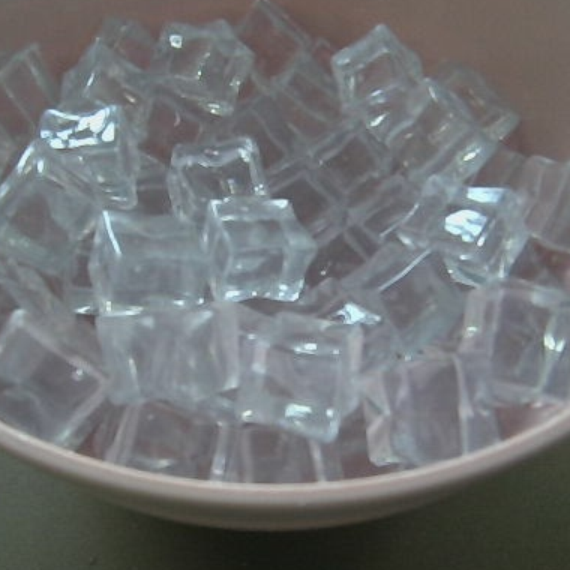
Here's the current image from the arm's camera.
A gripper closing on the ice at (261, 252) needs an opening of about 3.0 cm.
